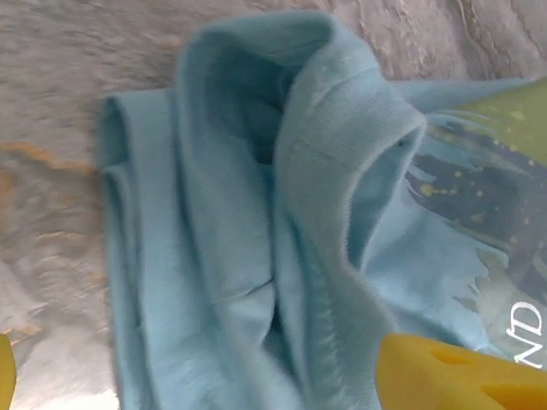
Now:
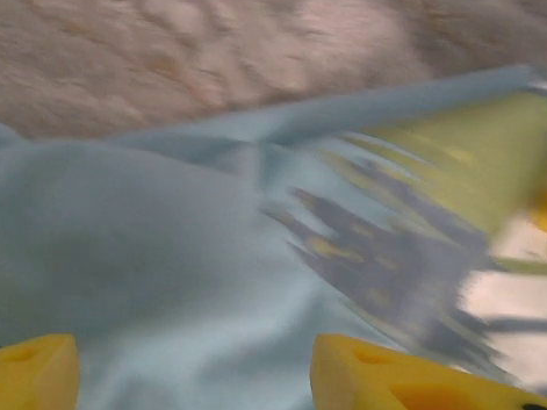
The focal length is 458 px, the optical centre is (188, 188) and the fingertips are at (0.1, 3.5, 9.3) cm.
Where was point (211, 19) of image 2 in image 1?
out of view
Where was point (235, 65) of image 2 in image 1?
[354, 24]
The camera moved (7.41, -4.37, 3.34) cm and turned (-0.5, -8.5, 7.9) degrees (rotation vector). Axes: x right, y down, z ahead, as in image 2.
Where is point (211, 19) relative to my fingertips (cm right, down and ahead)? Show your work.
Match in image 1: out of view, so can't triangulate
Depth ~ 14.6 cm
Right of the camera = (x - centre x) * depth / focal length = (211 - 188) * 14.6 / 458 = 0.7 cm
Down from the camera = (y - centre y) * depth / focal length = (19 - 188) * 14.6 / 458 = -5.4 cm
From the fingertips = (right, down, depth) - fingertips = (0.7, -5.4, 14.6) - (0.1, 3.5, 9.3) = (0.6, -8.9, 5.3) cm
Between the fingers? no
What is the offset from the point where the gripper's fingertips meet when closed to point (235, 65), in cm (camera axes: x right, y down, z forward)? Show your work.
Match in image 1: (354, 24)
Lens distortion: small
Without the rotation = (354, 24) rotated by (0.5, 8.5, -7.9) degrees = (409, -19)
Shift in x = 409 - 235 = 174 px
Pixels from centre = 409 - 188 = 221 px
Depth = (focal length * move right - pixels from centre * move ahead) / shift = (458 * 7.41 - 221 * 3.34) / 174 = (3393.78 - 738.14) / 174 = 2655.64 / 174 = 15.3 cm
Right of the camera = (x - centre x) * depth / focal length = (235 - 188) * 15.3 / 458 = 1.6 cm
Down from the camera = (y - centre y) * depth / focal length = (65 - 188) * 15.3 / 458 = -4.1 cm
From the fingertips = (right, down, depth) - fingertips = (1.6, -4.1, 15.3) - (0.1, 3.5, 9.3) = (1.5, -7.6, 6.0) cm
Between the fingers? no
